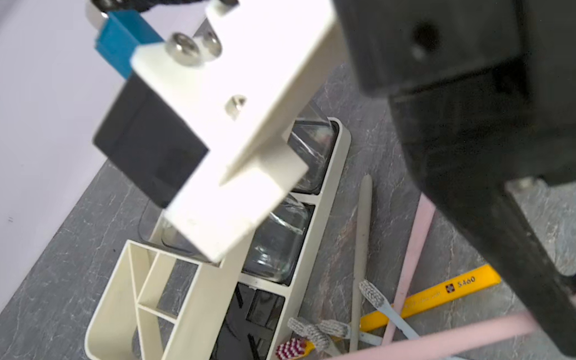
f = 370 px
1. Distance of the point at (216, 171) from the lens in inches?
3.9
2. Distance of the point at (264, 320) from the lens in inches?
12.5
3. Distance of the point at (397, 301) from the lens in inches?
10.3
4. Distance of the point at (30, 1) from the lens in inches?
20.9
